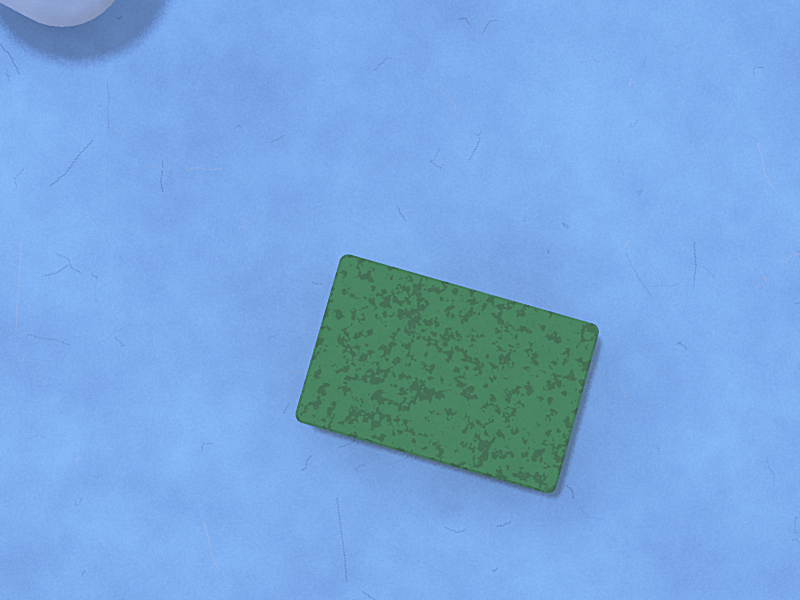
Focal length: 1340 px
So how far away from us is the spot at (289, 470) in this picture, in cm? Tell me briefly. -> 54.1 centimeters from the camera.
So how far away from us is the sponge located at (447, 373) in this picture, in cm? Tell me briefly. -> 51.0 centimeters from the camera.
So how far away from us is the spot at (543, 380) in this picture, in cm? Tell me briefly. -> 51.0 centimeters from the camera.
